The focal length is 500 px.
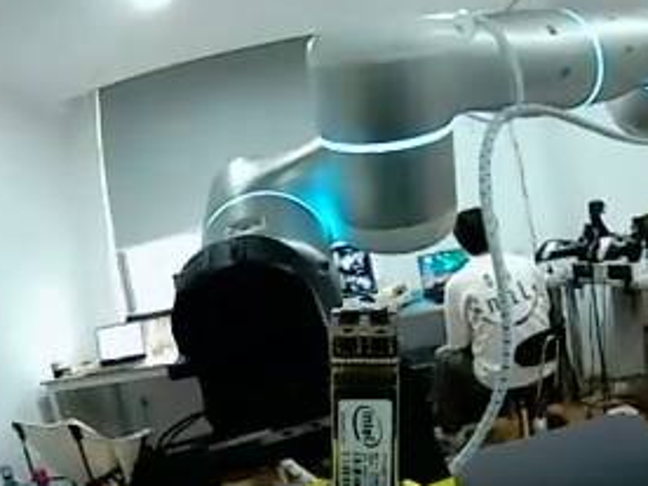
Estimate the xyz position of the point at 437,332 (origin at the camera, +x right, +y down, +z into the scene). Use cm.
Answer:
(66.9, 52.1, 281.9)

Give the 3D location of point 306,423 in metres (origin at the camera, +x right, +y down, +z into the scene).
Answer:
(-0.009, 0.084, 0.221)

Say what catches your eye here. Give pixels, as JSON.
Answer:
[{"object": "labelled module", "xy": [365, 416]}]

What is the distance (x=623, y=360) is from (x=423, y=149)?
7.299 feet

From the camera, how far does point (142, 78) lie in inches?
125.94

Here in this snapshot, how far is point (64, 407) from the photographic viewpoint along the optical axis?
2528 mm

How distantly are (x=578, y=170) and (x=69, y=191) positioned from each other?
11.312 feet

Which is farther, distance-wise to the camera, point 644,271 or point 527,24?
point 644,271

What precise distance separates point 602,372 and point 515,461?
2.011m

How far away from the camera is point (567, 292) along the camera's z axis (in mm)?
2479

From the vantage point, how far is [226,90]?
10.334 feet

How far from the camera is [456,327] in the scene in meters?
2.109

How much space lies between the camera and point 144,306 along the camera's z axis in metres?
3.188

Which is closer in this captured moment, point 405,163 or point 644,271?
point 405,163

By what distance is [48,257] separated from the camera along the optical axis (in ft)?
8.983

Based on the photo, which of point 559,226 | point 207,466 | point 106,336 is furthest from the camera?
point 559,226

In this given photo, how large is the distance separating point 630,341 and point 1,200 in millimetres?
3326

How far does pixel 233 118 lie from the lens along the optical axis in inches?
123.72
